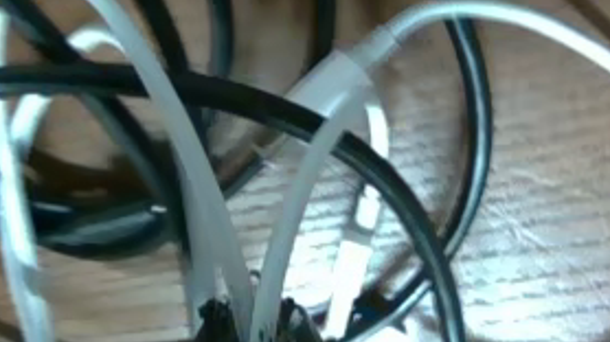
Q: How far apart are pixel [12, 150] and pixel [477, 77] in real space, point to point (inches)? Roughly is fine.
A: Around 4 inches.
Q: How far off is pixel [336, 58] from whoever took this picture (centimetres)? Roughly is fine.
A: I'd estimate 15 centimetres.
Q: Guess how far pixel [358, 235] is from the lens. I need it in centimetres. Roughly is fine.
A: Somewhere near 16 centimetres.
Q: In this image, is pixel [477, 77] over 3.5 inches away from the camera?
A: Yes
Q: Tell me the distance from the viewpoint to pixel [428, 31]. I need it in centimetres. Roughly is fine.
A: It's roughly 15 centimetres from the lens.
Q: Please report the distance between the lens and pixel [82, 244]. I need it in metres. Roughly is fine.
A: Looks like 0.17 metres.
